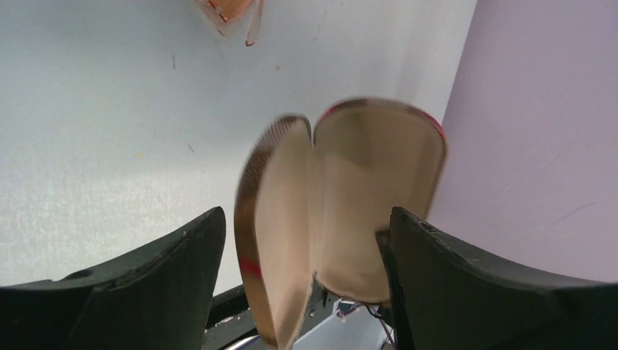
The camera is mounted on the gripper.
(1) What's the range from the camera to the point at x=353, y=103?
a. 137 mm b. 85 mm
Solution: a
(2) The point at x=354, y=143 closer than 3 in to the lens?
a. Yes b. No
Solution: b
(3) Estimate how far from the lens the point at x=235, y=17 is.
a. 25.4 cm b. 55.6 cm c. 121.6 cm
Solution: a
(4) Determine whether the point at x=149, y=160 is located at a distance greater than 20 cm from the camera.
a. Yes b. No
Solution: a
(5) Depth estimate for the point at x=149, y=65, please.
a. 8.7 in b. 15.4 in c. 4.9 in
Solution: a
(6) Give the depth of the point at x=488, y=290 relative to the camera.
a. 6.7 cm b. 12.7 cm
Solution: a
